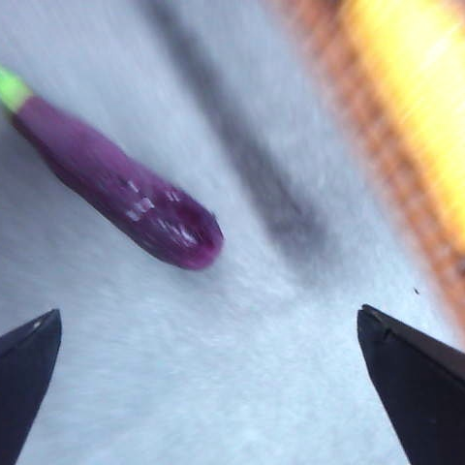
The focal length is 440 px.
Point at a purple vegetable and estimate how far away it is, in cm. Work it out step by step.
Pixel: (155, 212)
Edges: (11, 114), (216, 256)
Apparent size = √((216 − 11)² + (256 − 114)²) = 249 px
True size ≈ 15.1 cm
Depth = focal length × true size ÷ apparent size = 440 × 15.1 ÷ 249 = 26.7 cm
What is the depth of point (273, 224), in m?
0.316
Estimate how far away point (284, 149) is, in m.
0.338
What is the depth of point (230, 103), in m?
0.335
